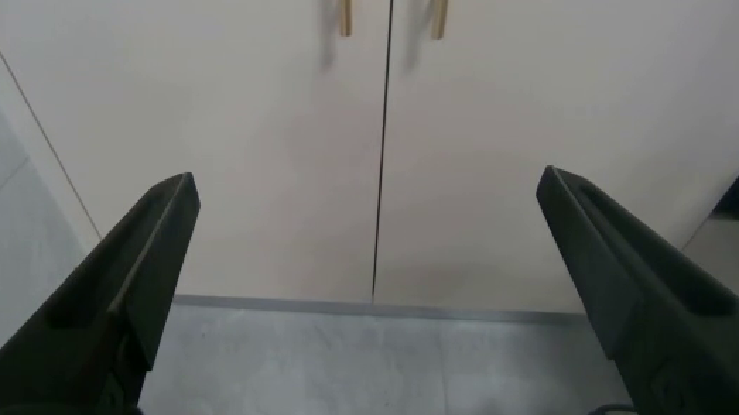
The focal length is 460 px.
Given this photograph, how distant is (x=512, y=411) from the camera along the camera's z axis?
2.319 ft

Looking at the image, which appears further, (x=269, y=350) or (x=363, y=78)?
(x=269, y=350)

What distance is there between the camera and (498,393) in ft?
2.377

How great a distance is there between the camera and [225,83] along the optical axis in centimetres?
44.8

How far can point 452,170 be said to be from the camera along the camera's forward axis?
53.0 centimetres

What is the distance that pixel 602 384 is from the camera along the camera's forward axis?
29.64 inches

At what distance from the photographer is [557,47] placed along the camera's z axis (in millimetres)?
430

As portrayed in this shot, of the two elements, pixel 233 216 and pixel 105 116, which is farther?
pixel 233 216

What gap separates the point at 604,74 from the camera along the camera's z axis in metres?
0.450

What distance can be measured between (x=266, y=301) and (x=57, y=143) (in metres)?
0.421

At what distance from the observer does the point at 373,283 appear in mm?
676

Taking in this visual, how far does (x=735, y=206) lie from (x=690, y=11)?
273 millimetres

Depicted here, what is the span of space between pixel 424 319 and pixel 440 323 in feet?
0.090

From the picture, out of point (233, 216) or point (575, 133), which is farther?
point (233, 216)

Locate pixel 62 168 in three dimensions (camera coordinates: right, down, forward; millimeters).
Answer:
(-366, -46, 516)

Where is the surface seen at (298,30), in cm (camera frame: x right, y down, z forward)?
(-6.5, -16.2, 41.3)

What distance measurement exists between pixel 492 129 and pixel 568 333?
19.41 inches
